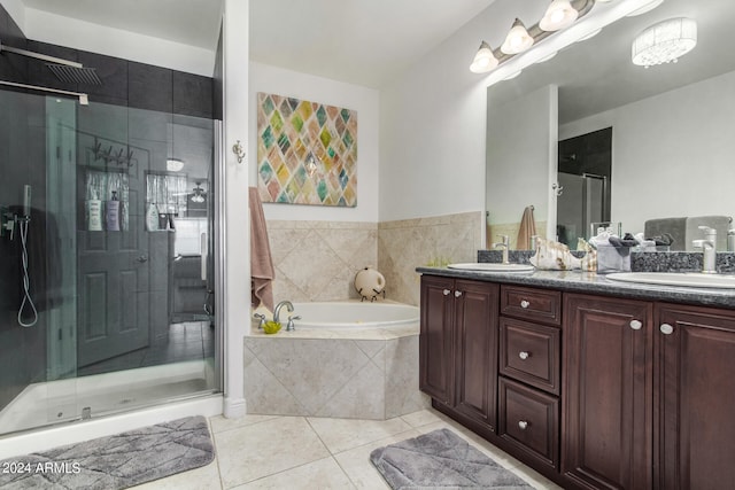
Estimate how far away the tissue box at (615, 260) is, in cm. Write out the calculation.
Edge pixels: (596, 258), (630, 258)
Actual size ≈ 15.9 cm
Size in pixels = 630 - 596 = 34 px
Focal length ≈ 350 px
Distance from the camera = focal length * actual size / size in pixels = 350 * 15.9 / 34 = 163.7 cm
